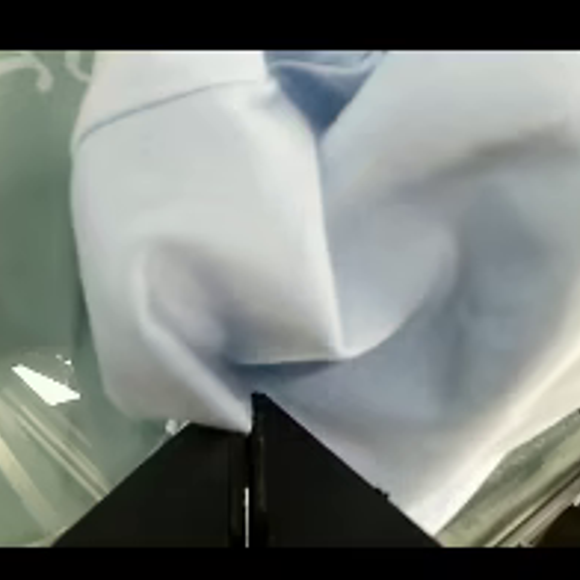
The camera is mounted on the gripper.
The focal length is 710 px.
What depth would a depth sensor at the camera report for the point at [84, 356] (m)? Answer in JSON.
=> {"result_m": 0.163}
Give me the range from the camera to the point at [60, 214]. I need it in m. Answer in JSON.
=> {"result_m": 0.145}
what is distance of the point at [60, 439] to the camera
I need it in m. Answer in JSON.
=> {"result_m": 0.167}
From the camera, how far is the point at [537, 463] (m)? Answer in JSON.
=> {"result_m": 0.506}
